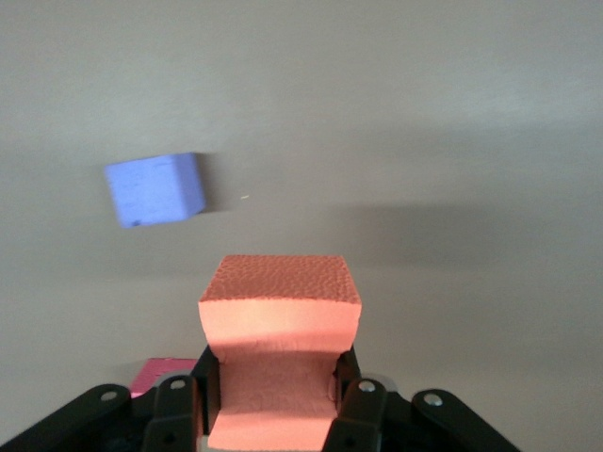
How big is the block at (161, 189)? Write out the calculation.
Physical span ≈ 8.2 cm
Opposite edges: (112, 198), (201, 183)
Span in pixels = sqrt((201 - 112)^2 + (198 - 183)^2) = 90 px
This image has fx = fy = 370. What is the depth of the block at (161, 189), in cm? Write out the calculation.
Distance = focal length * physical span / span in pixels = 370 * 8.2 / 90 = 33.7 cm
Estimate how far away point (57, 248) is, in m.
0.40
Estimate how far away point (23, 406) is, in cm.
45.1
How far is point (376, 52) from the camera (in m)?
0.34
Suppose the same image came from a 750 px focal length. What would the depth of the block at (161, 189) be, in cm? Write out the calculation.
Distance = focal length * physical span / span in pixels = 750 * 8.2 / 90 = 68.3 cm
